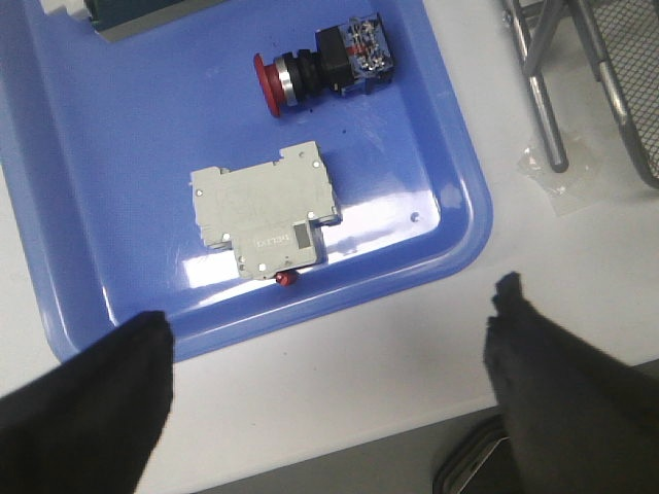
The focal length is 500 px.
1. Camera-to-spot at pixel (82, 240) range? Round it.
About 32 cm
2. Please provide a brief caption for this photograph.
Electrical components in a blue tray
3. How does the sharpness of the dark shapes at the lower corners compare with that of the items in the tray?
The dark shapes are noticeably blurrier.
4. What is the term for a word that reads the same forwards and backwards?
Such a word is called a palindrome.
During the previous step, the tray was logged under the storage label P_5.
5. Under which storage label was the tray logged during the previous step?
The tray was logged under the storage label P_5.
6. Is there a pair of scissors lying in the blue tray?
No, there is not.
